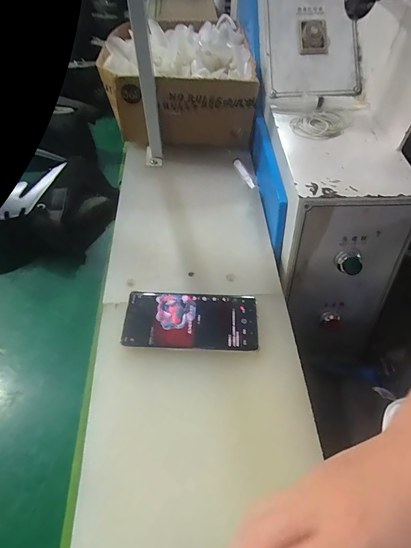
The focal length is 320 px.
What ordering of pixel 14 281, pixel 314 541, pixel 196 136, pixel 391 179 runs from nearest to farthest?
pixel 314 541, pixel 391 179, pixel 14 281, pixel 196 136

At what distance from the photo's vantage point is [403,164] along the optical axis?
441mm

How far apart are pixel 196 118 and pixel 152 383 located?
0.466 metres

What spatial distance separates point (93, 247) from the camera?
0.535 m

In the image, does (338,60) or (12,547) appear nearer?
(12,547)

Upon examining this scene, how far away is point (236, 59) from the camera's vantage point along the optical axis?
618mm

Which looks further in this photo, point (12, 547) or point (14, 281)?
point (14, 281)

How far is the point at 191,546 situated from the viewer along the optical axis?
275mm

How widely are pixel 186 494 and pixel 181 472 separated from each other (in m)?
0.019

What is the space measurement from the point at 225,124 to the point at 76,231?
32.7 centimetres

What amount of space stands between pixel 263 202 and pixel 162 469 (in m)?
0.396

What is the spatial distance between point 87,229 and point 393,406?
50.8 centimetres

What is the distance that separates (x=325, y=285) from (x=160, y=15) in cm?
114.6

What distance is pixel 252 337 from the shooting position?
0.380m

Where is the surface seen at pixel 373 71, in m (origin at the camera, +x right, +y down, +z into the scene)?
(0.267, -0.323, 0.512)

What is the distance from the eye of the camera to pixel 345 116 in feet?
1.682

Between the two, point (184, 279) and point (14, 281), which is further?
point (14, 281)

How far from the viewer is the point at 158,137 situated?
0.569 metres

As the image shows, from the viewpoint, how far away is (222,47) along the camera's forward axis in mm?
635

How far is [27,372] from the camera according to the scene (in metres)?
0.415

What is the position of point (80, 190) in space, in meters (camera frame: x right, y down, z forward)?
(-0.210, -0.141, 0.541)

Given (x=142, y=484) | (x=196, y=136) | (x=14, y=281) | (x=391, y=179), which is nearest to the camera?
(x=142, y=484)

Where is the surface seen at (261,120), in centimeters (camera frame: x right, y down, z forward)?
(9.8, -27.0, 56.5)
